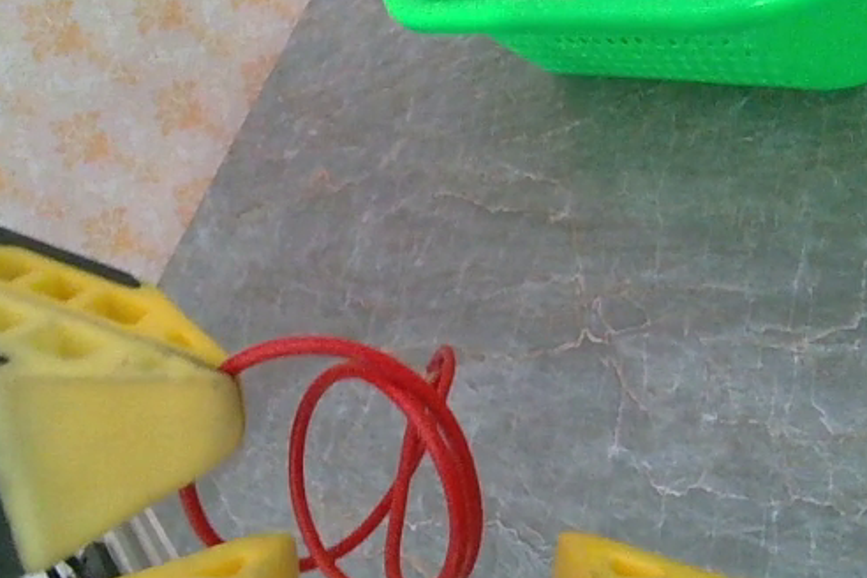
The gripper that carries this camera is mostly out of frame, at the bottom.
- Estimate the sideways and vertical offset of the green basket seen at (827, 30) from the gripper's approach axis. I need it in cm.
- 12.7 centimetres right; 5.6 centimetres up
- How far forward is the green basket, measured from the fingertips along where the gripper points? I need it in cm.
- Around 16.4 centimetres
